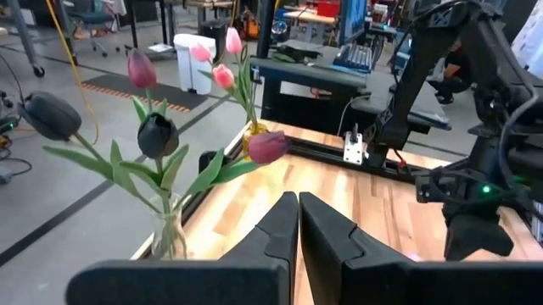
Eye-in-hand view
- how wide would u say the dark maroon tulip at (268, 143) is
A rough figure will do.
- Something like 4 cm.
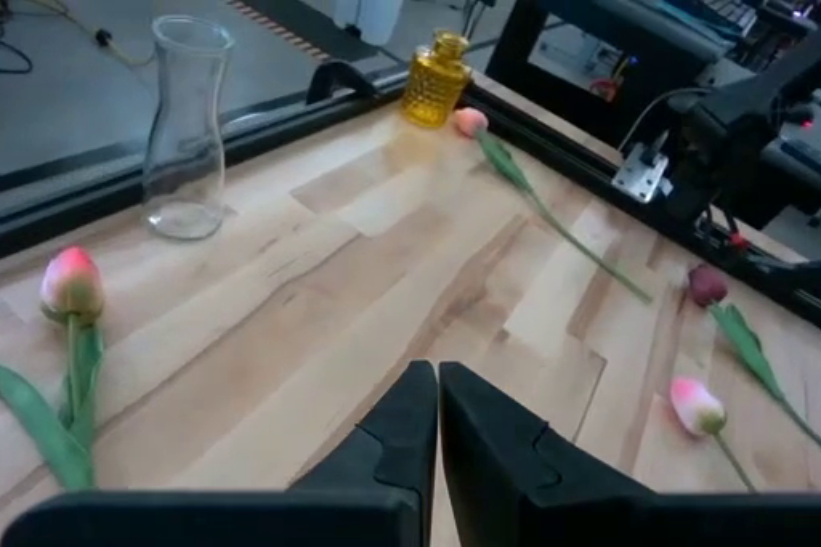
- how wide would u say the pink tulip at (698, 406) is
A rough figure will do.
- Something like 3 cm.
